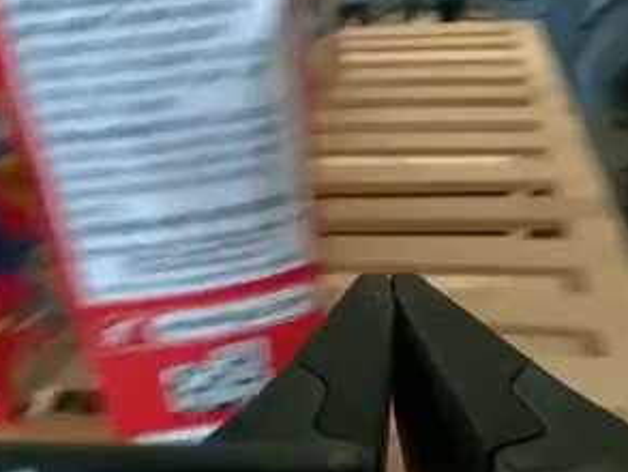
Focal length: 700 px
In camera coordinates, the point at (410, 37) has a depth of 0.404 metres.
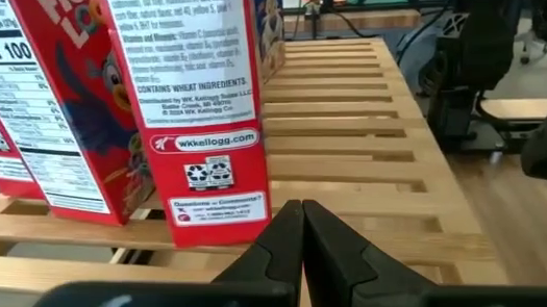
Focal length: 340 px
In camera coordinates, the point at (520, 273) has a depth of 0.310 metres.
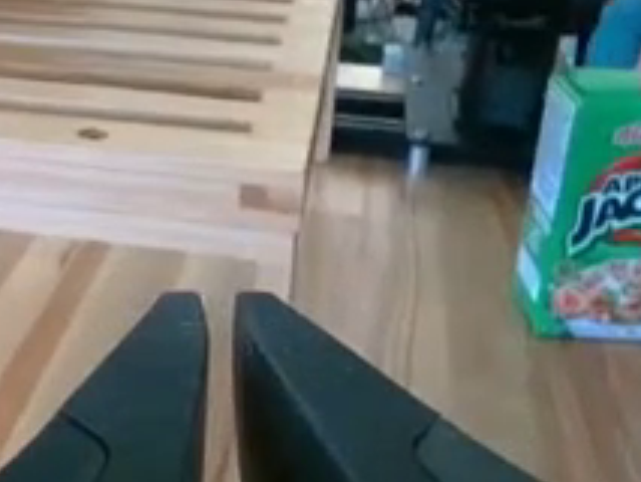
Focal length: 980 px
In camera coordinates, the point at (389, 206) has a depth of 0.607 metres.
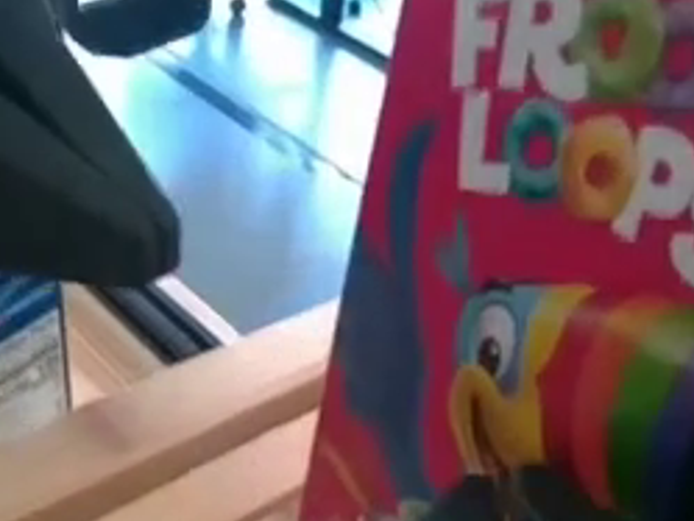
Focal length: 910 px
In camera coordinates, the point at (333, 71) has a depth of 3.201 metres.
